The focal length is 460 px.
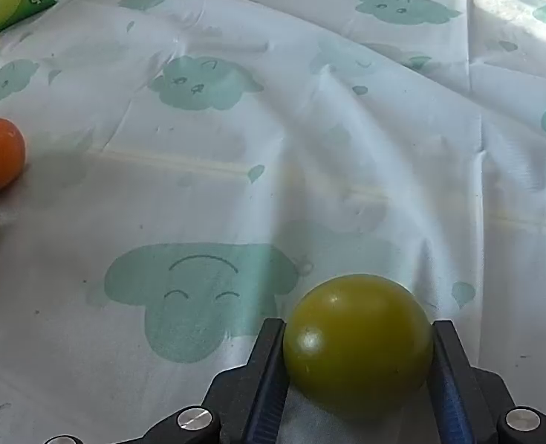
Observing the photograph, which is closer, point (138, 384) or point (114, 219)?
point (138, 384)

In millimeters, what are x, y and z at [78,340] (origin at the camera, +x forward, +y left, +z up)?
(141, 67, -39)

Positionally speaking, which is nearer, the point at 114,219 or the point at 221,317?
the point at 221,317

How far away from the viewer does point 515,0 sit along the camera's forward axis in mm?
257

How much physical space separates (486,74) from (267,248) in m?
0.142

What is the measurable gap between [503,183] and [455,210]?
2.5cm

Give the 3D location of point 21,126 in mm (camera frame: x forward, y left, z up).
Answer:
(230, 146, 52)

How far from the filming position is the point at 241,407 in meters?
0.084

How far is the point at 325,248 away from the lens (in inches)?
5.89

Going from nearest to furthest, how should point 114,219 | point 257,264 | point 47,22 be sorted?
point 257,264 → point 114,219 → point 47,22

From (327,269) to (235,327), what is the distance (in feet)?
0.114

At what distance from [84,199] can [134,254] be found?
1.68 inches

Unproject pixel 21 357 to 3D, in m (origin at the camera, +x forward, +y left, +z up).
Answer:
(0.140, 0.091, -0.047)

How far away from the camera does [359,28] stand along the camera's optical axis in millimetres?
242

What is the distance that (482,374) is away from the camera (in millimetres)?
88

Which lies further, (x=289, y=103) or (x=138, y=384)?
(x=289, y=103)

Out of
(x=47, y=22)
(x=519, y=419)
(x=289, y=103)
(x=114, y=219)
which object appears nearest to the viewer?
(x=519, y=419)

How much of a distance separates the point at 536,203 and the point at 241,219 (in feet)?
0.354

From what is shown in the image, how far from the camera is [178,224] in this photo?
0.166 meters

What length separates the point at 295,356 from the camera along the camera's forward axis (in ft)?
0.336

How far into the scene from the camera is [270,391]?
0.094m

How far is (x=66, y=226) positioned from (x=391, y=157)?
0.438 feet

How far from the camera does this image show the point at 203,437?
0.248 feet
